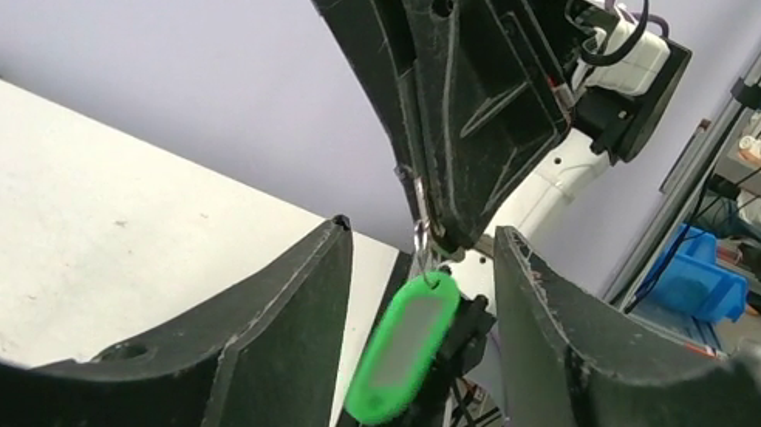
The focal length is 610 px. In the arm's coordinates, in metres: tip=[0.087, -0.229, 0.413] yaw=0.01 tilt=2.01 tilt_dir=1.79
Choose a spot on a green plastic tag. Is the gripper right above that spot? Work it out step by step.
Green plastic tag: pixel (409, 334)
Going straight down, the gripper lands at: (395, 284)
Gap right in the image ≈ 0.008 m
Gap up in the image ≈ -0.006 m
Image right, in the arm's axes = (cos(yaw), sin(yaw)) = (cos(0.01), sin(0.01)) = (1.000, 0.010)
Image up, in the arm's axes = (-sin(yaw), cos(yaw)) = (-0.010, 1.000)
Move = gap right · image right + gap up · image up = 0.008 · (1.000, 0.010) + (-0.006) · (-0.010, 1.000) = (0.008, -0.006) m
Target = tip + move = (0.087, -0.229) + (0.008, -0.006) = (0.095, -0.235) m
Length of the move = √(0.008² + (-0.006)²) = 0.010 m
Lined up (within 0.02 m)? 0.010 < 0.02, so yes
